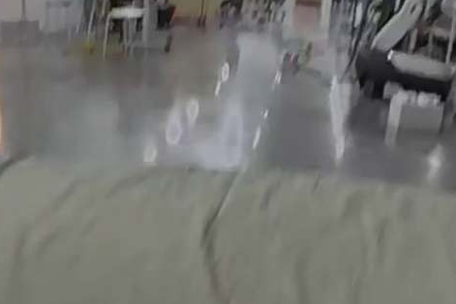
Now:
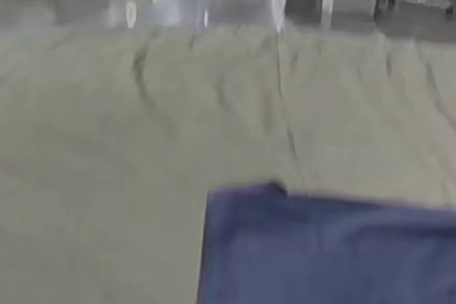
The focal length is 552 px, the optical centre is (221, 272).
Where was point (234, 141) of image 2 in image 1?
out of view
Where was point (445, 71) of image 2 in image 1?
out of view
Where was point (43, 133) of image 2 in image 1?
out of view
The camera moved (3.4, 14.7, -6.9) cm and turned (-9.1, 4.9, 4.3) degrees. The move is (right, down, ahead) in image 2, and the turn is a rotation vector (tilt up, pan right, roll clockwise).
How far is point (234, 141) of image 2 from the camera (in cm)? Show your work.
In image 1: out of view, so can't triangulate
Estimated depth ≈ 59.0 cm
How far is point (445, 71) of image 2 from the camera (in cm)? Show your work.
In image 1: out of view, so can't triangulate
Estimated depth ≈ 84.7 cm
